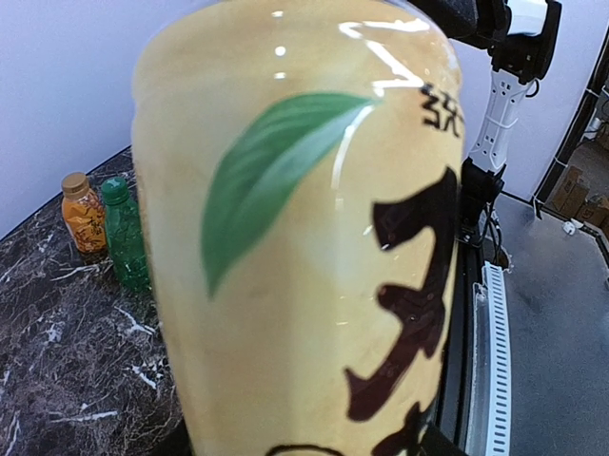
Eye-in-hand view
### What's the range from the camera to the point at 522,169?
Approximately 716 mm.

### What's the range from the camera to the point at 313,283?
Approximately 41 mm.

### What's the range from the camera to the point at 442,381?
Approximately 355 mm.

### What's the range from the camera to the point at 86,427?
Approximately 252 mm.

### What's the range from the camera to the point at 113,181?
Approximately 313 mm.

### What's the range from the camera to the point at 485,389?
Approximately 345 mm.

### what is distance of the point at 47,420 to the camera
Approximately 243 mm.

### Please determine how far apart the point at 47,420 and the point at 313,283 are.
Approximately 400 mm.

